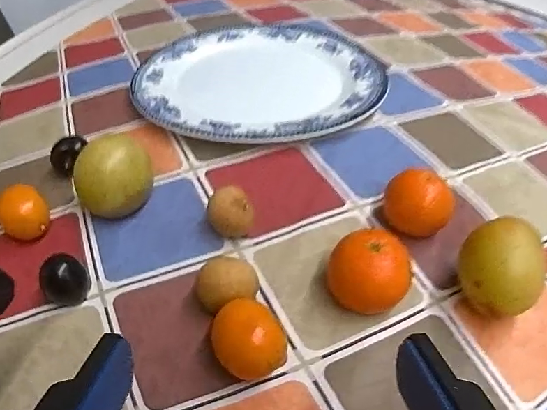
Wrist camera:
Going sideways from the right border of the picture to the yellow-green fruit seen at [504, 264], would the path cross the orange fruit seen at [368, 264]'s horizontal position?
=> No.
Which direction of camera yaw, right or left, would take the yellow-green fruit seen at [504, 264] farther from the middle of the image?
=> Left.
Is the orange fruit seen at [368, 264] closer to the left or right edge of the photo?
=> Right.
